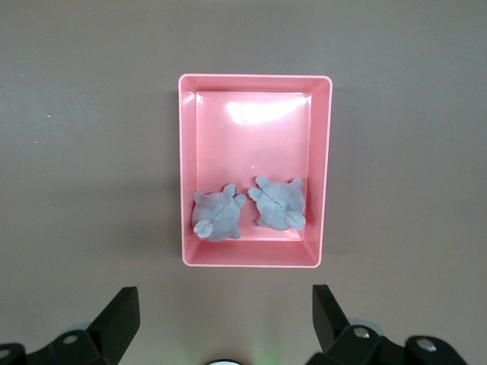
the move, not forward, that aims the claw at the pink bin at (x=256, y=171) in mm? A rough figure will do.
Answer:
36 millimetres right, 35 millimetres up.
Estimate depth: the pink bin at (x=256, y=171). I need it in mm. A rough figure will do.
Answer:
584 millimetres.
